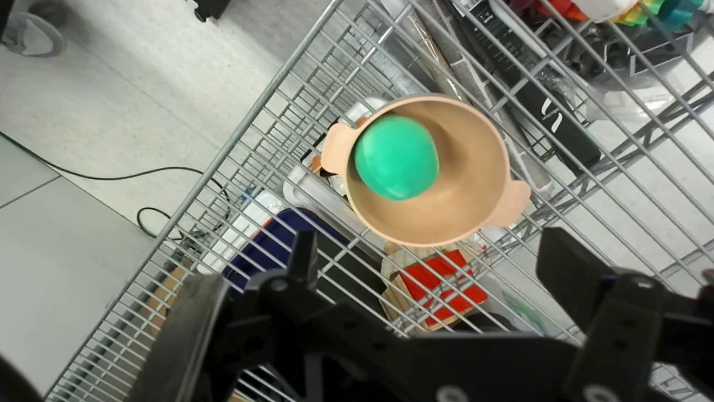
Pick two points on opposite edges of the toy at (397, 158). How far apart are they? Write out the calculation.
True size ≈ 5.8 cm
Endpoints: (366, 130), (429, 187)
Size in the image = √((429 − 366)² + (187 − 130)²) = 85 px
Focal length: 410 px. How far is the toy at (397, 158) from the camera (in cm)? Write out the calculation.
Depth = focal length × true size ÷ size in the image = 410 × 5.8 ÷ 85 = 28.0 cm
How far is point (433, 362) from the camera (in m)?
0.078
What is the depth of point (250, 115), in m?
0.346
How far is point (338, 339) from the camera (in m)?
0.087
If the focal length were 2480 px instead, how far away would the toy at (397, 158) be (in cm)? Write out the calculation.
Depth = focal length × true size ÷ size in the image = 2480 × 5.8 ÷ 85 = 169.2 cm
